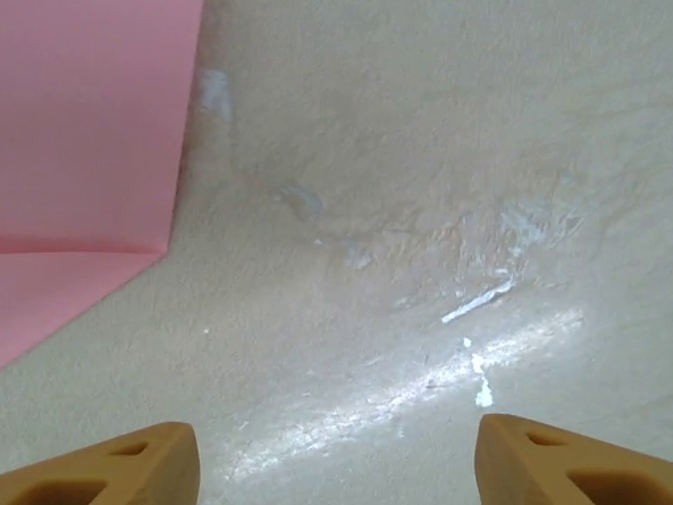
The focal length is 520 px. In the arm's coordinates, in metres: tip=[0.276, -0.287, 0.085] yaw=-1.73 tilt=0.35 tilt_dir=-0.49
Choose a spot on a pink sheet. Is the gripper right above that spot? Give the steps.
Pink sheet: pixel (52, 44)
Going straight down, the gripper lands at: (305, 334)
Offset right in the image ≈ -0.071 m
Offset up in the image ≈ 0.085 m
Image right, in the arm's axes = (cos(yaw), sin(yaw)) = (cos(-1.73), sin(-1.73)) = (-0.159, -0.987)
Image up, in the arm's axes = (-sin(yaw), cos(yaw)) = (0.987, -0.159)
Move = offset right × image right + offset up × image up = -0.071 × (-0.159, -0.987) + 0.085 × (0.987, -0.159) = (0.095, 0.057) m
New position = tip + move = (0.276, -0.287) + (0.095, 0.057) = (0.371, -0.230) m
Length of the move = √(0.095² + 0.057²) = 0.111 m
Lined up (within 0.02 m)? 0.111 ≥ 0.02, so no
